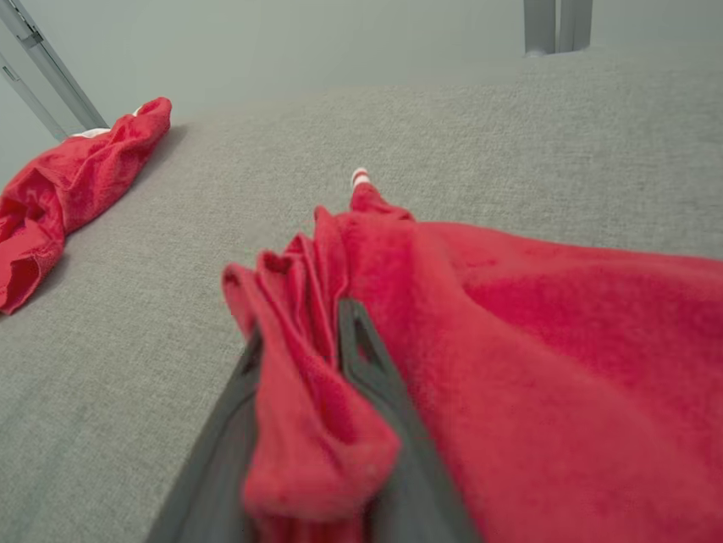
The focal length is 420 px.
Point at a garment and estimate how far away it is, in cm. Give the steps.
Pixel: (79, 176)
Endpoints: (20, 171), (81, 226)
Span in the image = √((81 - 20)² + (226 - 171)²) = 82 px
Physical span ≈ 6.6 cm
Depth = focal length × physical span / span in the image = 420 × 6.6 / 82 = 33.8 cm
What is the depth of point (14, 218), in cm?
37.5
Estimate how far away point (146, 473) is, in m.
0.17
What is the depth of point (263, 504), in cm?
6.2
